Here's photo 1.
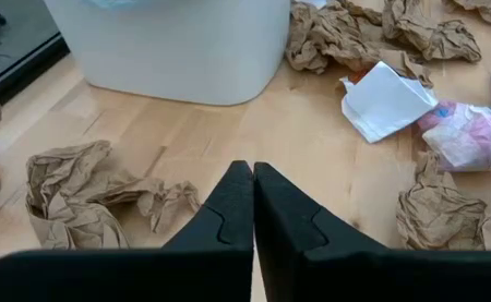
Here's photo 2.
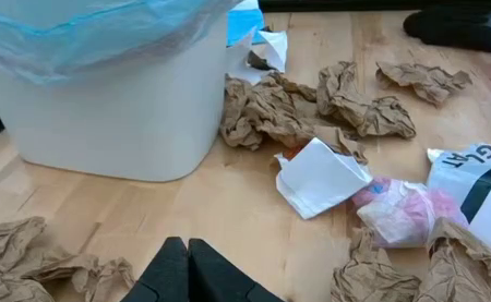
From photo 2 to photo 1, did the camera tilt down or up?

Down.

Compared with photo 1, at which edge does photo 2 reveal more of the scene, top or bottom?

Top.

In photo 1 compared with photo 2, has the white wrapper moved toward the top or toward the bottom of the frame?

Toward the top.

